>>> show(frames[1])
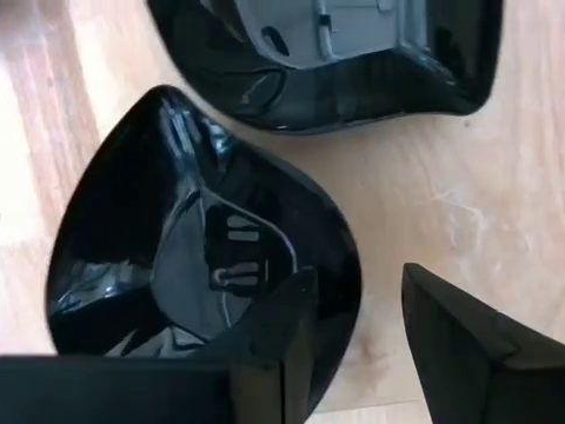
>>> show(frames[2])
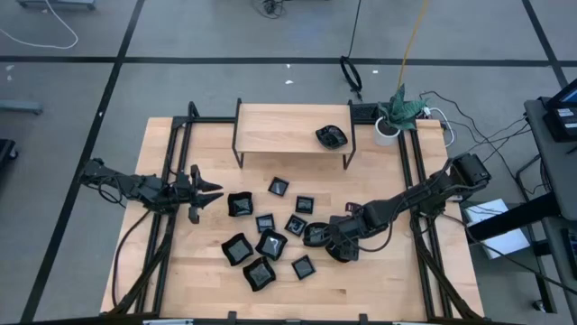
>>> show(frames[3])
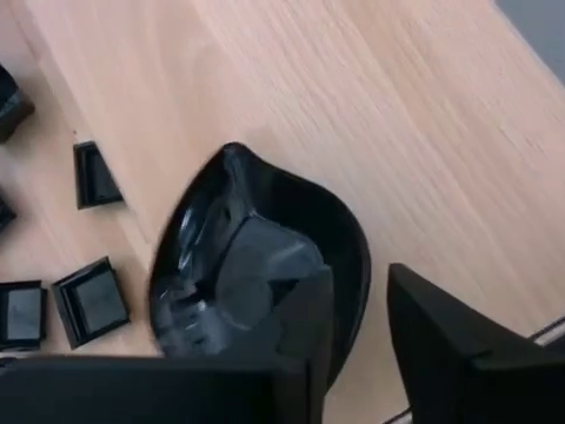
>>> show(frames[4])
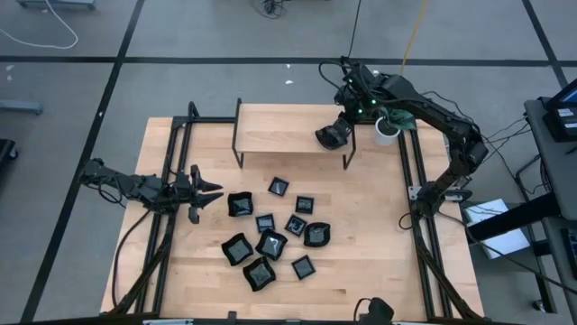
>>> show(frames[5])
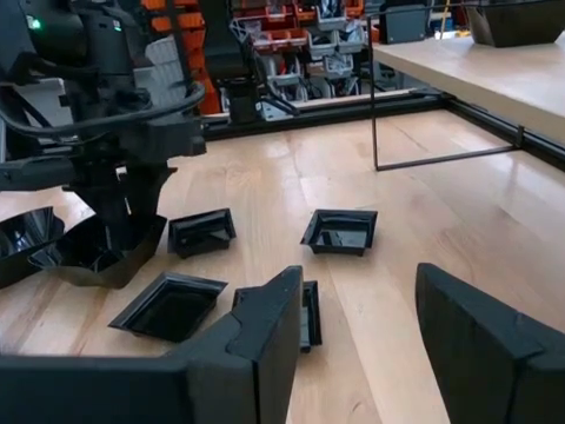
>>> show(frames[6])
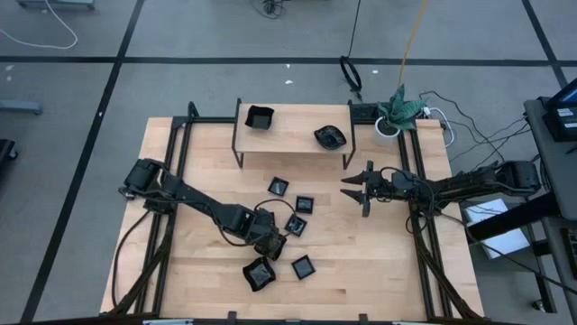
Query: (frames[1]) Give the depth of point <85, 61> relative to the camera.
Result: Point <85, 61> sits about 0.135 m away.
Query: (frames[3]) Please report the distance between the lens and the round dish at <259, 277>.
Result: It's roughly 0.147 m from the lens.
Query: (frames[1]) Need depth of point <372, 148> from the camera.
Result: I'd say 0.118 m.
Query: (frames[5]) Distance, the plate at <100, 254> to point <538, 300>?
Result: The distance is about 0.393 m.
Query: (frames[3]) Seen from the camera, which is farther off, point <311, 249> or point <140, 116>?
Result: Point <140, 116>, I'd say.
